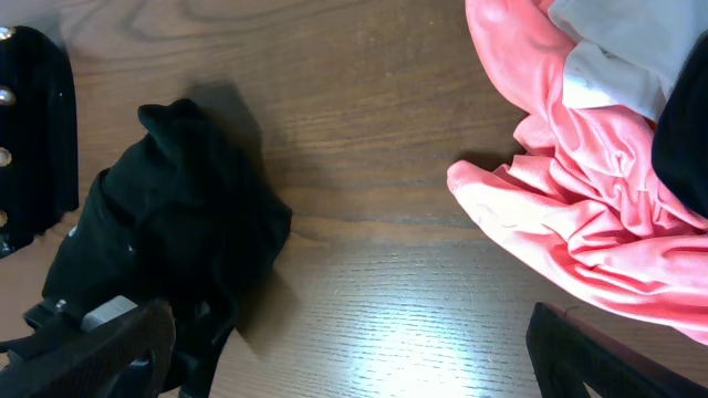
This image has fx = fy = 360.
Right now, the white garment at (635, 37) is 204 mm from the gripper tips.
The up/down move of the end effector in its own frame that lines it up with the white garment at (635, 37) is 70 mm up.
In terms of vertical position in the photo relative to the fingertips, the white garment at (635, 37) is further up.
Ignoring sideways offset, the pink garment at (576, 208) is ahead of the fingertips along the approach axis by 113 mm.
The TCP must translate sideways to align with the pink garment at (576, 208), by 130 mm to the right.
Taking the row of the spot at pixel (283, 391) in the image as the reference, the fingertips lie above it.
